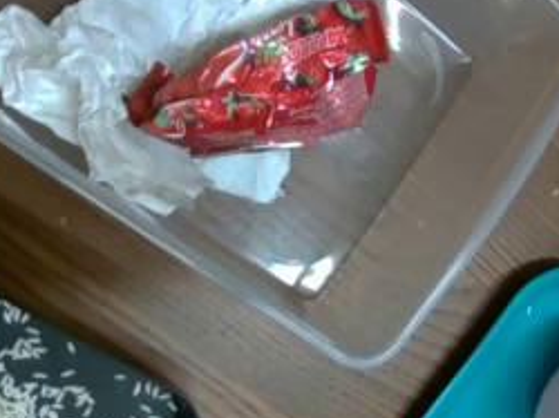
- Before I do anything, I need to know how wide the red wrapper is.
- Approximately 4.8 centimeters.
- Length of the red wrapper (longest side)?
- I'd put the red wrapper at 11.2 centimeters.
